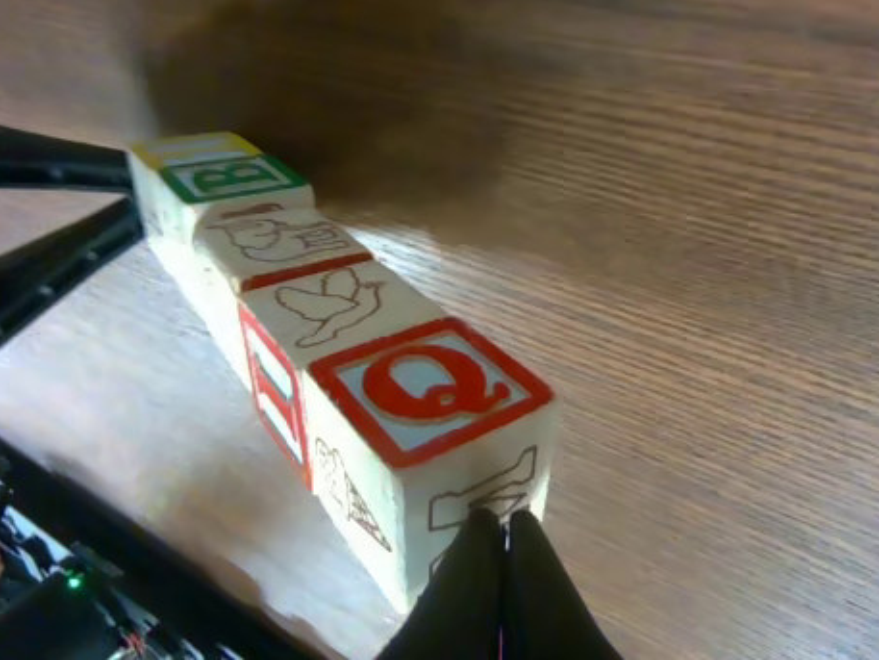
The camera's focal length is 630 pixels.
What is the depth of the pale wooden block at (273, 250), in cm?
12.9
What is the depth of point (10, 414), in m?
0.413
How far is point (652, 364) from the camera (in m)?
0.150
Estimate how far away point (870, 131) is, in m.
0.108
